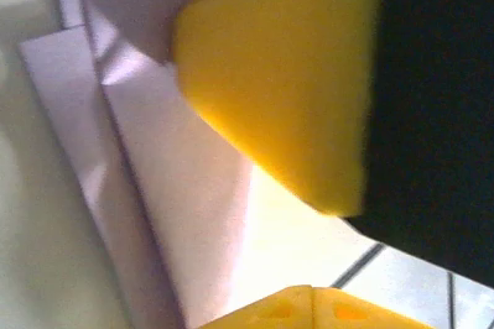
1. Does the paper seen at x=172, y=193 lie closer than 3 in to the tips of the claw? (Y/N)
Y
